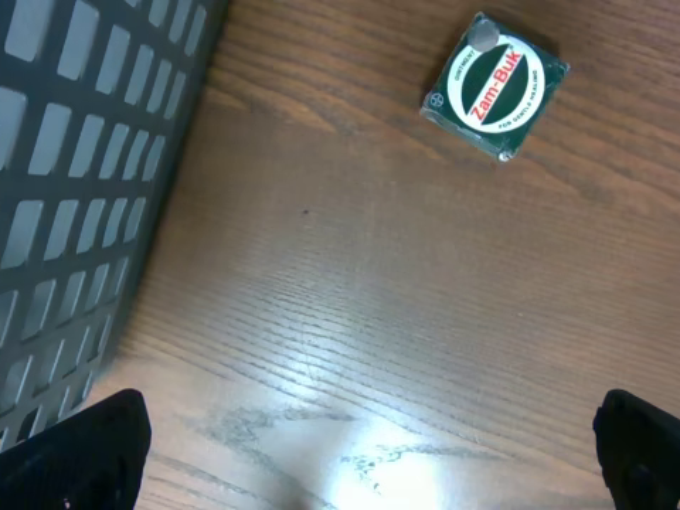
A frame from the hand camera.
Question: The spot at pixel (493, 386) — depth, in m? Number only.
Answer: 0.302

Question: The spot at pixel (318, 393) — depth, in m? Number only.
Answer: 0.317

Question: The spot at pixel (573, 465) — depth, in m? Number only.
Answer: 0.301

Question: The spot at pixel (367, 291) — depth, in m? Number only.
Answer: 0.306

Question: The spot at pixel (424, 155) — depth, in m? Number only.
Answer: 0.293

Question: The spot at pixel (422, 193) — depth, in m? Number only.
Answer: 0.296

